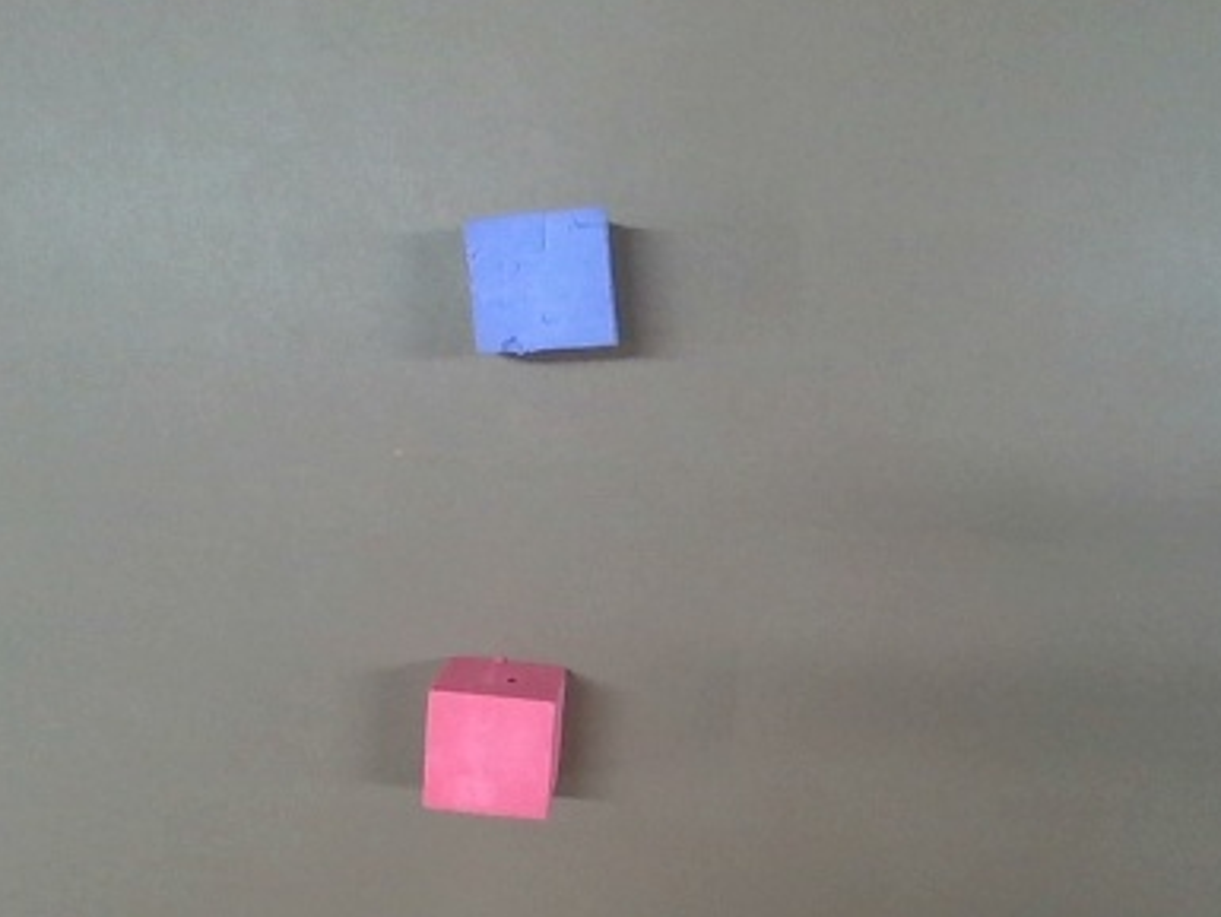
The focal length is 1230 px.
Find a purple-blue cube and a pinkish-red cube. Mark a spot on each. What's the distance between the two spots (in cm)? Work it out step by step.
Purple-blue cube: pixel (543, 287), depth ≈ 53.7 cm
Pinkish-red cube: pixel (493, 744), depth ≈ 57.8 cm
Difference in the image plane ≈ 20.7 cm
Depth difference = 57.8 - 53.7 = 4.1 cm
Straight-line distance = √(difference in the image plane² + depth difference²) = √(20.7² + 4.1²) = 21.1 cm
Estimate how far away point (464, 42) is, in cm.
57.2
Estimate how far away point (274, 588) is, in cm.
62.4
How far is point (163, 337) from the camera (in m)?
0.60
